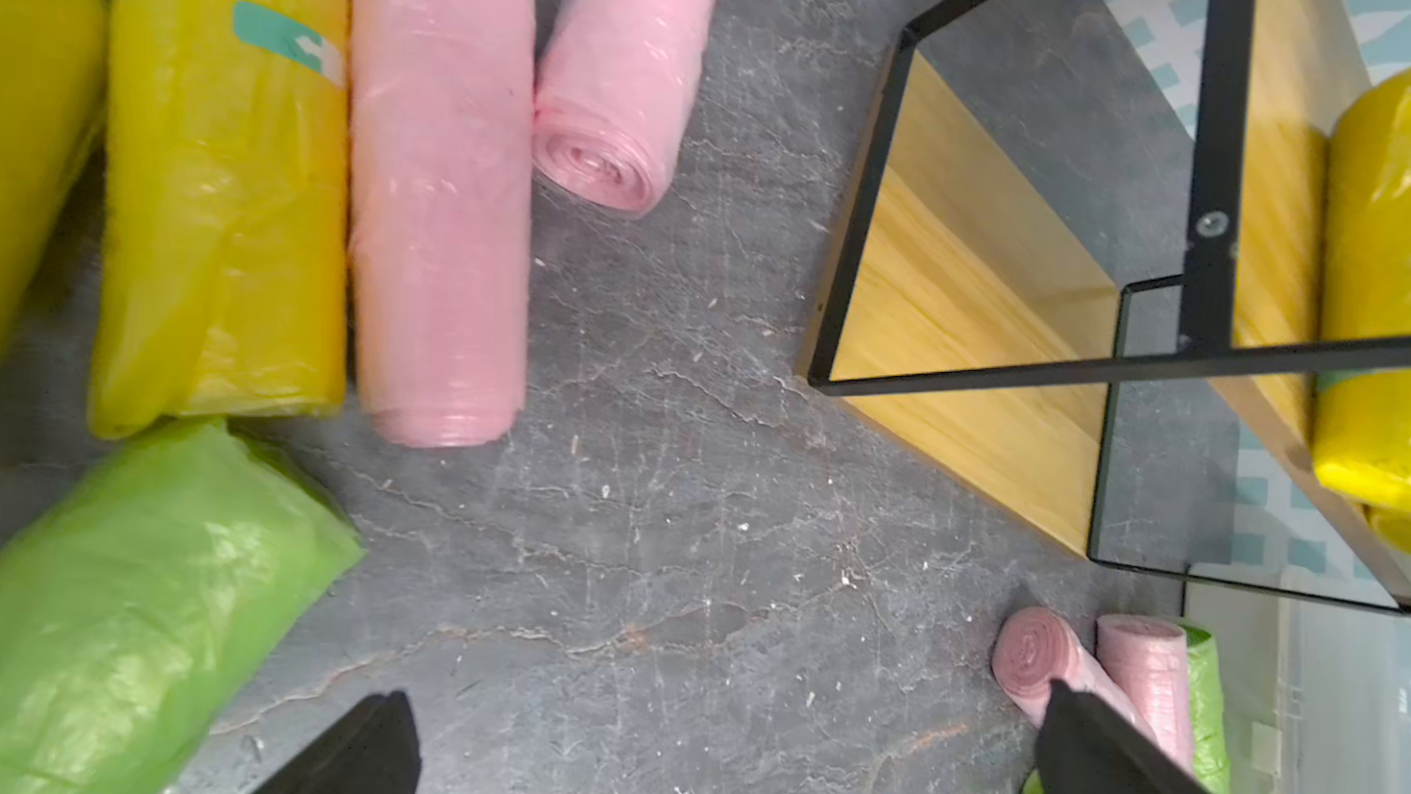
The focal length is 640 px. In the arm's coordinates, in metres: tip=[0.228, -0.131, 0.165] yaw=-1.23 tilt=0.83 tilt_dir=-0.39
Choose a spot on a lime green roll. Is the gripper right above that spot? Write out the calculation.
Lime green roll: at (55, 673)
Where the gripper would land: (448, 574)
Error right in the picture: about -0.088 m
Error up in the picture: about -0.002 m
Picture right, in the arm's axes = (cos(yaw), sin(yaw)) = (cos(-1.23), sin(-1.23)) = (0.334, -0.942)
Picture up, in the arm's axes = (-sin(yaw), cos(yaw)) = (0.942, 0.334)
Move = error right * picture right + error up * picture up = -0.088 * (0.334, -0.942) + (-0.002) * (0.942, 0.334) = (-0.031, 0.082) m
Target = tip + move = (0.228, -0.131) + (-0.031, 0.082) = (0.197, -0.049) m
Length of the move = sqrt((-0.031)^2 + 0.082^2) = 0.088 m
Lined up (within 0.02 m)? 0.088 >= 0.02, so no
